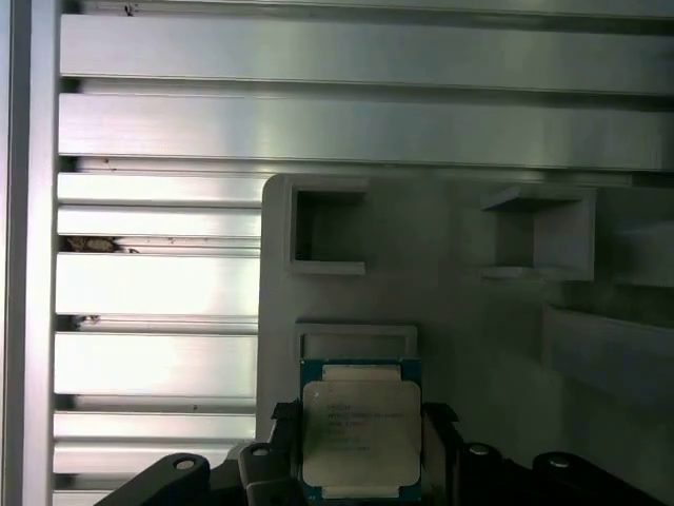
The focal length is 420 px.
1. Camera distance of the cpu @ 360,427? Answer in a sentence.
Measured from the camera, the cpu @ 360,427 is 14.3 centimeters away.
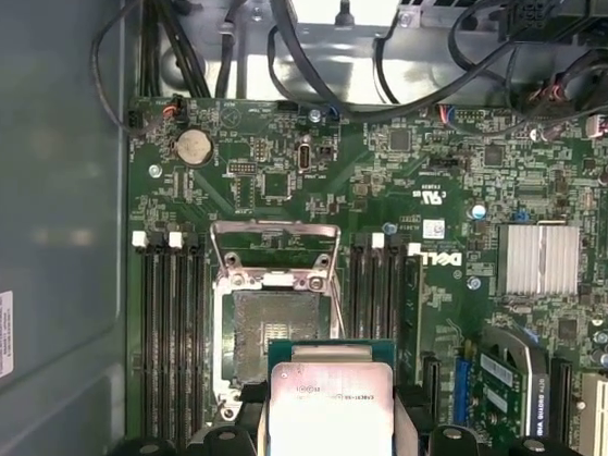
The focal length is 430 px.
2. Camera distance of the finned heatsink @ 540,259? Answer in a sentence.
Measured from the camera, the finned heatsink @ 540,259 is 25.6 centimeters away.
